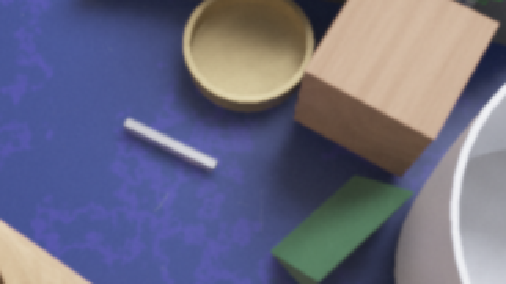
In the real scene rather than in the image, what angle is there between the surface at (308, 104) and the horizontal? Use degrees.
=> 90
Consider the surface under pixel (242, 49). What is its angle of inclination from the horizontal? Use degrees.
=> 0
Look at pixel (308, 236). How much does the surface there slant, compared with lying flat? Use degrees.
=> 57
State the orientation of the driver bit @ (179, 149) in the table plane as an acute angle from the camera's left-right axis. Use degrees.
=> 26
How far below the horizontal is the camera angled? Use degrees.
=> 70
